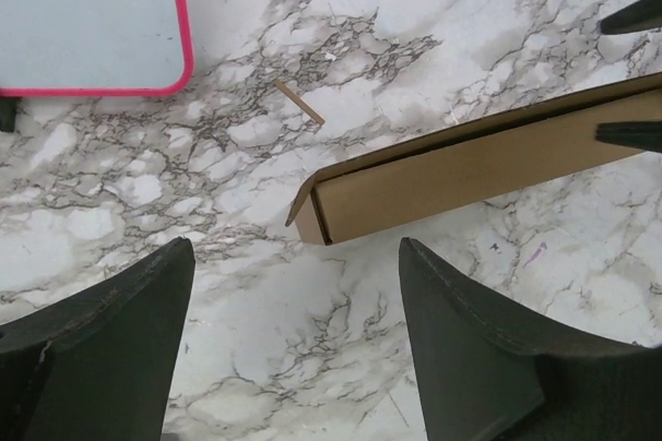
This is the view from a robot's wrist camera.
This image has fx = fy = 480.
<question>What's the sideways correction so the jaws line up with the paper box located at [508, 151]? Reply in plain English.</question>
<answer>Looks like 3.9 inches right.</answer>
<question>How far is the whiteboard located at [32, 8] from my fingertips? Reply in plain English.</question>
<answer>9.7 inches in a straight line.</answer>
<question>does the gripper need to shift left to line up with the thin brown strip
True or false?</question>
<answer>true</answer>
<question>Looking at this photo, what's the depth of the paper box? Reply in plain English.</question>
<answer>The depth is 9.0 inches.</answer>
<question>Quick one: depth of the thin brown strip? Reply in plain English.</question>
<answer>I'd say 14.2 inches.</answer>
